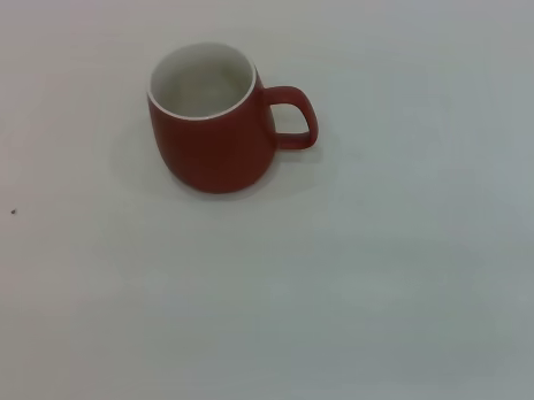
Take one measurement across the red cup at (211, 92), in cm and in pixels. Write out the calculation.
Actual span ≈ 11.2 cm
Edge pixels: (183, 48), (263, 173)
Apparent span = √((263 - 183)² + (173 - 48)²) = 148 px
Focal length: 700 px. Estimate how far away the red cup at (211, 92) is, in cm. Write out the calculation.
Depth = focal length × actual span / apparent span = 700 × 11.2 / 148 = 53.0 cm
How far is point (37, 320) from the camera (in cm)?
51.4
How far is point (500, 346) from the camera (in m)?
0.506
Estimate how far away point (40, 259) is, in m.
0.537
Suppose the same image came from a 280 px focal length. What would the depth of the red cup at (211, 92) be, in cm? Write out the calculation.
Depth = focal length × actual span / apparent span = 280 × 11.2 / 148 = 21.2 cm
